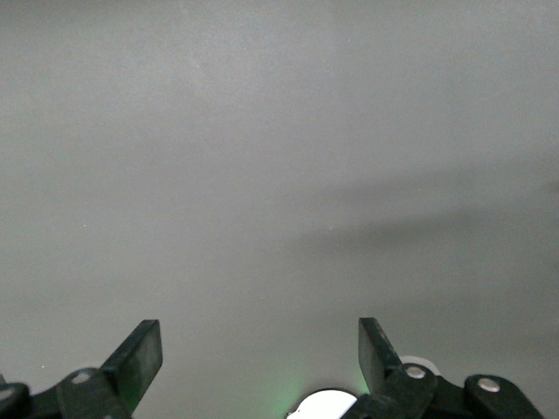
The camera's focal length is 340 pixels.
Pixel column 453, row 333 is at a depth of 62.7 centimetres.
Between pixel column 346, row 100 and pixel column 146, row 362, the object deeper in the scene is pixel column 346, row 100.
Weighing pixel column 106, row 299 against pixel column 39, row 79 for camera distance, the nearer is pixel column 39, row 79.
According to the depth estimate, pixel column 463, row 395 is 10.0 centimetres from the camera.
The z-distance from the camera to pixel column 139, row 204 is 58.2 centimetres.
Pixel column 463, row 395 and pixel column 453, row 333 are 61.5 centimetres apart.
